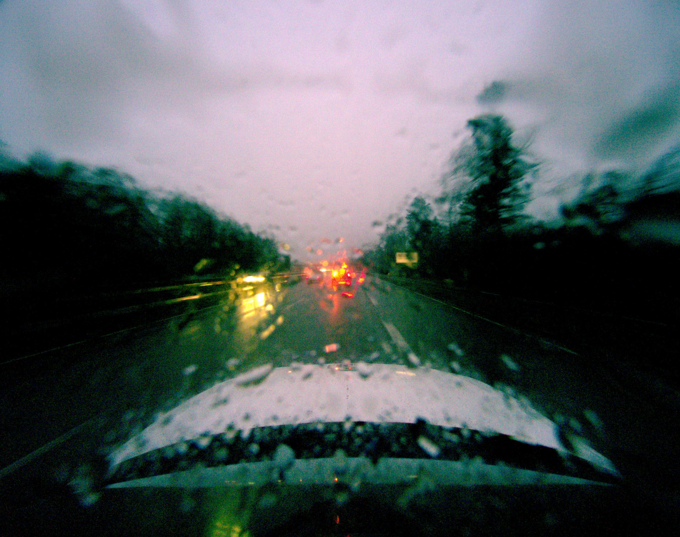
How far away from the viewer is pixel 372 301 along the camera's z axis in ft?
37.4

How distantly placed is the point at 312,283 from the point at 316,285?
1.53 ft

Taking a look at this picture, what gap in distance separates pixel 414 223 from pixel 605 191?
2937 centimetres

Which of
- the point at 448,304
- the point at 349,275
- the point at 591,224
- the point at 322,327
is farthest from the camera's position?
the point at 349,275

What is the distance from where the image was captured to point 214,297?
14107 mm

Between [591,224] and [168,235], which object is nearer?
[591,224]

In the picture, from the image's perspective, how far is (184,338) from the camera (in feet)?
19.3

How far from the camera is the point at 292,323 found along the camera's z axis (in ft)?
24.0

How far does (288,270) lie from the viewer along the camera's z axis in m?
29.2

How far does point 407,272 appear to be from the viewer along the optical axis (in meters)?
42.9

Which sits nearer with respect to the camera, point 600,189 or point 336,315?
point 336,315

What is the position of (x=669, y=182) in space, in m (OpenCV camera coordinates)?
(13.90, -3.59, 10.88)

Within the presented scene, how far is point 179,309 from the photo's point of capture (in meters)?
10.4

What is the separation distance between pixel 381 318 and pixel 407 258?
36.8 m

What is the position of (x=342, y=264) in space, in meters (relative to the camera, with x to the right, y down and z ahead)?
(-0.15, -0.17, 19.25)

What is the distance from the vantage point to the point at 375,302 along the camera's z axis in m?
11.3

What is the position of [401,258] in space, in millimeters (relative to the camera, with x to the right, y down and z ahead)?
(9597, -1382, 42905)

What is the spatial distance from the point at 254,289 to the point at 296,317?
500 inches

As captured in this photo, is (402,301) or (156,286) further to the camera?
(402,301)

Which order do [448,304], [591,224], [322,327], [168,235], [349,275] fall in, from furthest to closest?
[168,235] > [349,275] > [591,224] > [448,304] > [322,327]

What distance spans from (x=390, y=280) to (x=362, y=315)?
118 ft

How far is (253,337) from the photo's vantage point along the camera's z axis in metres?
5.98

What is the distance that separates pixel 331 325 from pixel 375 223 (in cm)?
3781
